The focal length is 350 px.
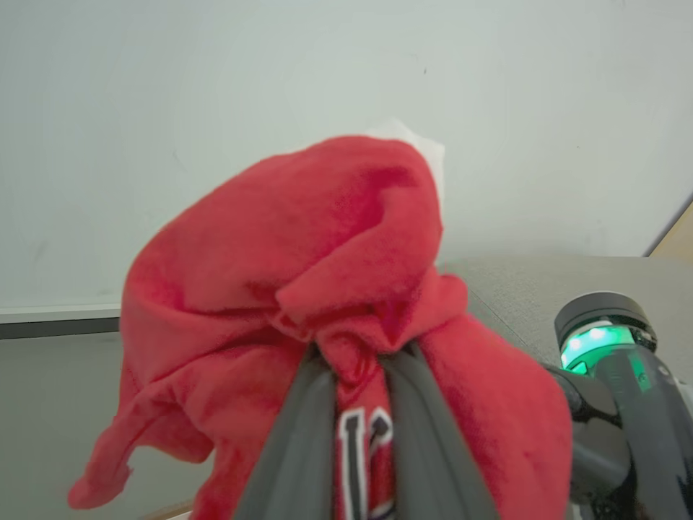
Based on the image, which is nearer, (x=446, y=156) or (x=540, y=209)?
(x=446, y=156)

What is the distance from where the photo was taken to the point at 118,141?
0.534 metres

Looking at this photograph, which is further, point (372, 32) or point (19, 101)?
point (372, 32)

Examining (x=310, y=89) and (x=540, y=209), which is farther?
(x=540, y=209)

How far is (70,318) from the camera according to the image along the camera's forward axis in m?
0.644

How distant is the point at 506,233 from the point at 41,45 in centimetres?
106.8

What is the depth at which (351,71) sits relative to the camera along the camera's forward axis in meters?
0.613

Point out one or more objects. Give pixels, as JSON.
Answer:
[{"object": "clothing", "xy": [295, 275]}]

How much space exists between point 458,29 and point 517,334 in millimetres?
550

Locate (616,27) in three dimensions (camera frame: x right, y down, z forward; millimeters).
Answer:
(612, -531, 774)

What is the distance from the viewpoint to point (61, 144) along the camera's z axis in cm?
50.6

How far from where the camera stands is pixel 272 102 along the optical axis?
591mm

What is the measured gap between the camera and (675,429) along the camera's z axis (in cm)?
10.7

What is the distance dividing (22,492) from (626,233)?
6.061 feet

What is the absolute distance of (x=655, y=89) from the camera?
94.1cm

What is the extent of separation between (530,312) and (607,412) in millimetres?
472

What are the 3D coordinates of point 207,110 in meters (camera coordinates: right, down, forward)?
(-0.218, -0.235, 0.560)

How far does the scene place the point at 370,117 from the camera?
2.211 ft
